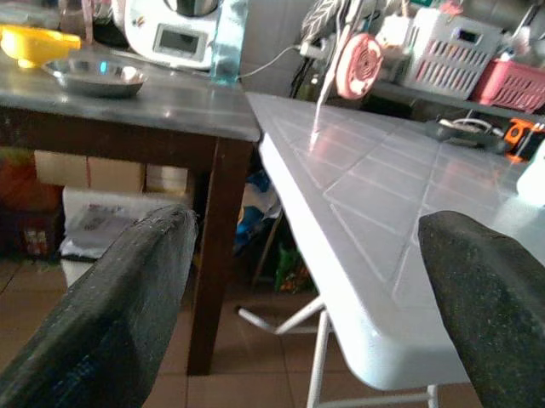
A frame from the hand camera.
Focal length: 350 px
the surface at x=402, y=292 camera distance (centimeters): 26.6
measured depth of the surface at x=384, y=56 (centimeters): 89.9
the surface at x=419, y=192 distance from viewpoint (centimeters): 47.4
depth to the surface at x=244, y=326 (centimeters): 109.9
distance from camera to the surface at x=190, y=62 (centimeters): 85.5
